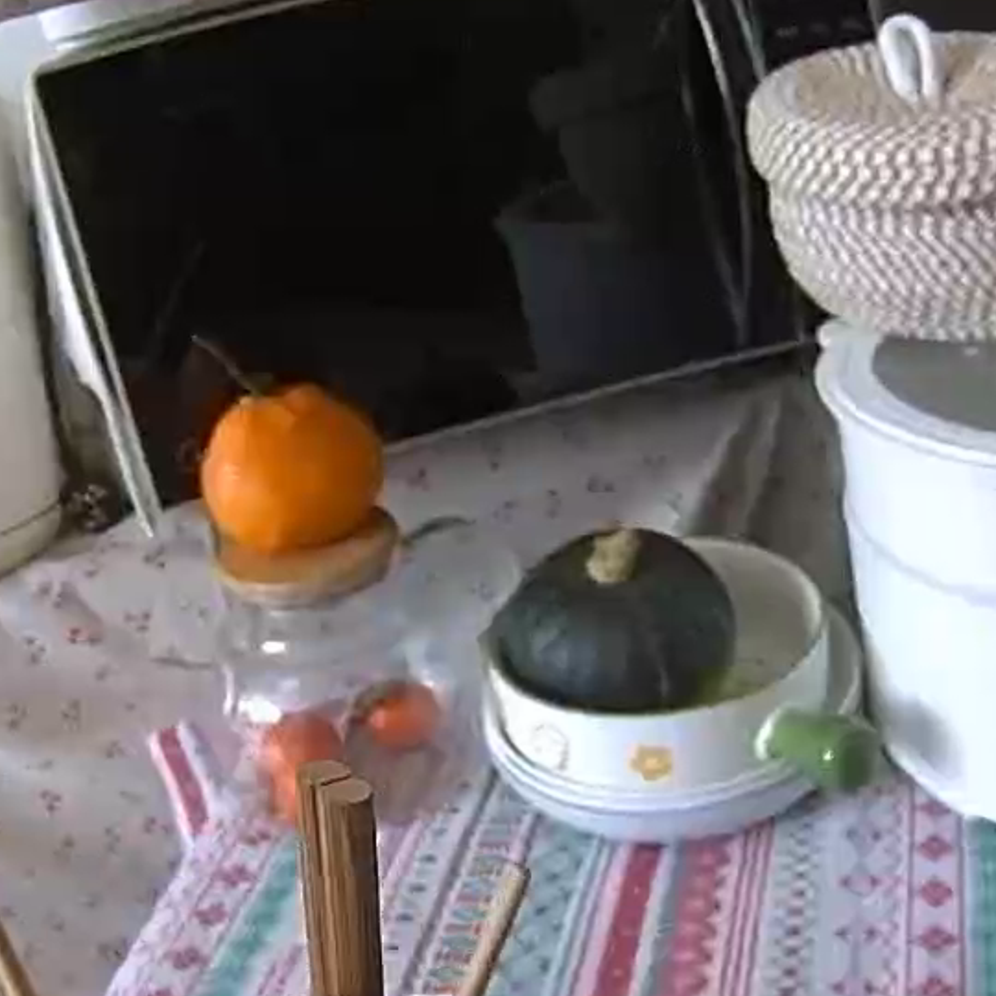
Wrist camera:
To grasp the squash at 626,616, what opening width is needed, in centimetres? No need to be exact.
10cm
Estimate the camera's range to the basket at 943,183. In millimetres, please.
471mm
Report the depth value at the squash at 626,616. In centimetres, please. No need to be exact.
56cm
